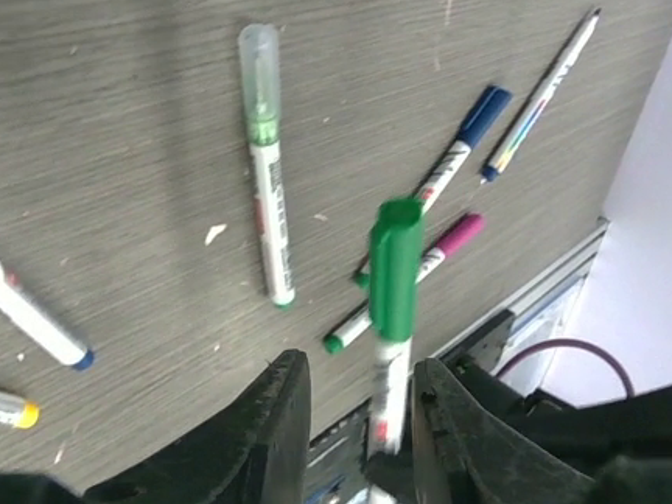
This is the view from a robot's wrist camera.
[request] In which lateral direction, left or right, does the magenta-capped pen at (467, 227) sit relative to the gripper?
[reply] From what I can see, right.
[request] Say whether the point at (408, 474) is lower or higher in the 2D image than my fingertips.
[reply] The point at (408, 474) is lower in the 2D image.
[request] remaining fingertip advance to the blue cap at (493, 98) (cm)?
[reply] Approximately 24.0 cm.
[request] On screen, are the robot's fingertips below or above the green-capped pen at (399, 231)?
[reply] The robot's fingertips appear below the green-capped pen at (399, 231) in the image.
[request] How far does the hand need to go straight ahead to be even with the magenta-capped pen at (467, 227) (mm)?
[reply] Around 225 mm forward.
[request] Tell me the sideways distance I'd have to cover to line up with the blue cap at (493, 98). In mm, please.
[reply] 74 mm right or so.
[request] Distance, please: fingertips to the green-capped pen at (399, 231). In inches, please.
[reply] Looks like 1.3 in.
